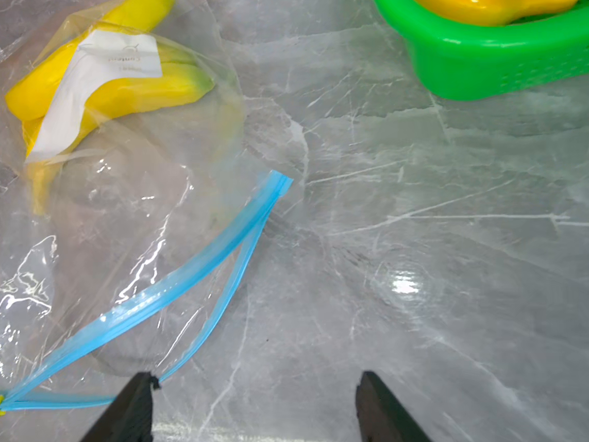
(1) Suppose a robot drags the white label seen at 113,54 a little to the left. Relative to the image, is that toward the centre or away from the centre?
Solution: Away from the centre
(2) Would an arrow drawn from the gripper pointing toward the white label seen at 113,54 aim to the right or left?
Solution: Left
